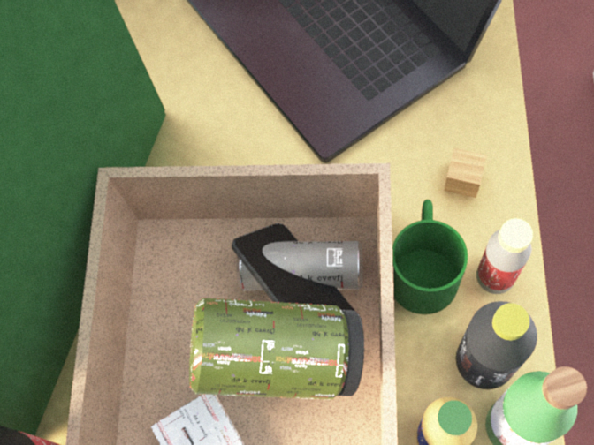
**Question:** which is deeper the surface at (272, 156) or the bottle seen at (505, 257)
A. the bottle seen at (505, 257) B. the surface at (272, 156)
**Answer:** B

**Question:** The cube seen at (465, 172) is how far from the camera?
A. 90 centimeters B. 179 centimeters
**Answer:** A

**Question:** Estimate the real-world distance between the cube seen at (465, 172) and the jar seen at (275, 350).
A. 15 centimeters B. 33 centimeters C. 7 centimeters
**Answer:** B

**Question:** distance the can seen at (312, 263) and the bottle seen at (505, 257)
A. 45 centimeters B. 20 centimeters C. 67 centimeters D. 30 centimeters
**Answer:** B

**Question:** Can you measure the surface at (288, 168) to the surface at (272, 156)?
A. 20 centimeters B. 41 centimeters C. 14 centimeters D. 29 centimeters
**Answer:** C

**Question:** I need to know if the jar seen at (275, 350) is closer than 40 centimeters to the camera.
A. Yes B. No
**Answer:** B

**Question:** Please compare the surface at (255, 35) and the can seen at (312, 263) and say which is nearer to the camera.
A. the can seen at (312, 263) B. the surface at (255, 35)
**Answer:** A

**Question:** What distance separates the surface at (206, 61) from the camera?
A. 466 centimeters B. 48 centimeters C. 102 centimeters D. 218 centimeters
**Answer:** C

